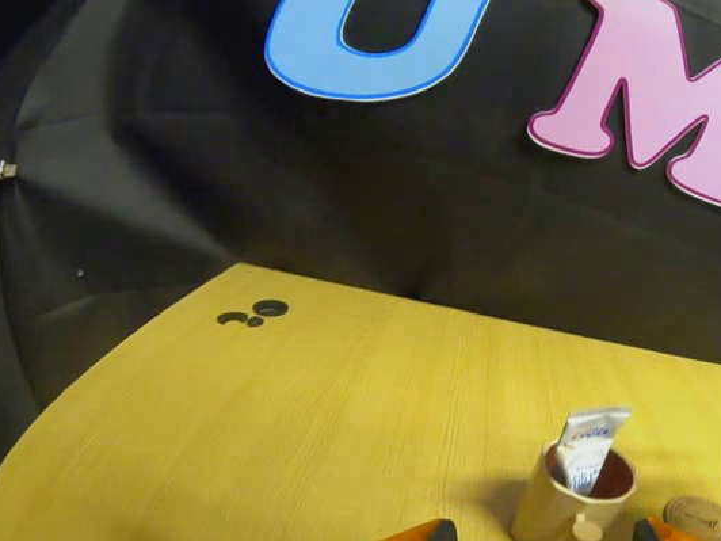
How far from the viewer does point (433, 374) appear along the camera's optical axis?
520 mm

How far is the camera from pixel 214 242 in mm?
724

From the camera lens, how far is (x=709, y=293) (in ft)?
1.72

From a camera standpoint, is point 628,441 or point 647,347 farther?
point 647,347

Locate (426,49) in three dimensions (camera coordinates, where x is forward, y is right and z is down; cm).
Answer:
(50.3, 4.8, -32.5)

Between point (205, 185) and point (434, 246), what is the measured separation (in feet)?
1.28

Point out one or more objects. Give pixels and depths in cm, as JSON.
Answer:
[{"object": "toothpaste tube", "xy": [588, 448], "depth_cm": 23.6}, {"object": "wooden desktop", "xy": [298, 434], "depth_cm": 40.3}, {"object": "cream cup", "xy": [556, 505], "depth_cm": 23.6}, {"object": "round coaster", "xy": [701, 519], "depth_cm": 26.4}]

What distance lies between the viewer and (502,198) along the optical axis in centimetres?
58.2

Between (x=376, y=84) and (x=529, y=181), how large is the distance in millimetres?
261

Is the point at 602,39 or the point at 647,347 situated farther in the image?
the point at 647,347

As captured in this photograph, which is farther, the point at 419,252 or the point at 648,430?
the point at 419,252

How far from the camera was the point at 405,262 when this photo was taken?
2.212 feet

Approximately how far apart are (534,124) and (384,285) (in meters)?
0.36

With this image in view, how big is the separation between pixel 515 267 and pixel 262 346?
385 millimetres

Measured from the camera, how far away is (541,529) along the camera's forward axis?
0.25m

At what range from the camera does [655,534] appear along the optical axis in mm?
88

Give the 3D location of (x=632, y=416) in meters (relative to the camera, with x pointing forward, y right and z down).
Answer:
(0.445, 0.339, 0.214)

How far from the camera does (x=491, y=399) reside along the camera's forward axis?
479mm
